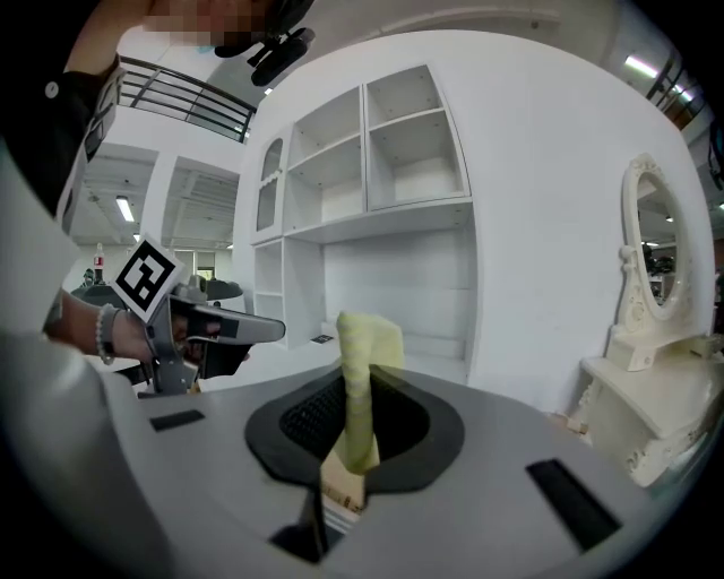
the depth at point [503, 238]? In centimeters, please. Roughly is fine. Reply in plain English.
Point [503, 238] appears at a camera distance of 34 centimeters.
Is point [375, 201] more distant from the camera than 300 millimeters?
Yep.
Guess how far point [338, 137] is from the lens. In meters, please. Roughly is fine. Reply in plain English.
From the viewpoint of this photo, point [338, 137] is 0.79 meters away.
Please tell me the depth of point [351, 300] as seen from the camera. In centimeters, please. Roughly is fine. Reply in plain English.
Relative to the camera, point [351, 300] sits at a depth of 84 centimeters.
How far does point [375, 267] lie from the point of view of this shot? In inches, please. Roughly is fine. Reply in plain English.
Point [375, 267] lies at roughly 30 inches from the camera.
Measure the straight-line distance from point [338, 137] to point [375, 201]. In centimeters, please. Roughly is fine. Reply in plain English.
Measured in 3D, the distance from point [338, 137] to point [375, 201] is 67 centimeters.
